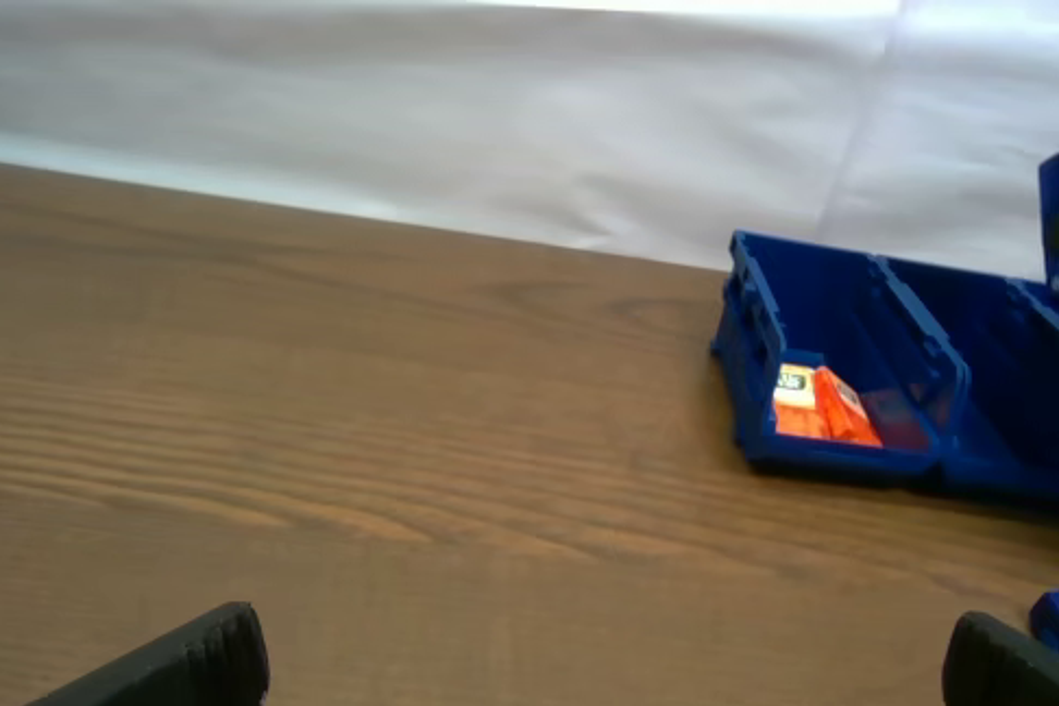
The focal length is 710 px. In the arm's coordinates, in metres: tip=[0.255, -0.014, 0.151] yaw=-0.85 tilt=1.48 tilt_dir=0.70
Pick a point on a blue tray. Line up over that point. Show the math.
Blue tray: pixel (1044, 399)
Where the gripper would land: below the image
Gap right in the image ~ 0.277 m
Gap up in the image ~ 0.313 m
Image right, in the arm's axes = (cos(yaw), sin(yaw)) = (cos(-0.85), sin(-0.85)) = (0.660, -0.751)
Image up, in the arm's axes = (-sin(yaw), cos(yaw)) = (0.751, 0.660)
Move = gap right * image right + gap up * image up = 0.277 * (0.660, -0.751) + 0.313 * (0.751, 0.660) = (0.418, -0.001) m
Target = tip + move = (0.255, -0.014) + (0.418, -0.001) = (0.673, -0.015) m
Distance to move = sqrt(0.418**2 + (-0.001)**2) = 0.418 m
Lined up already (within 0.02 m)? 0.418 >= 0.02, so no
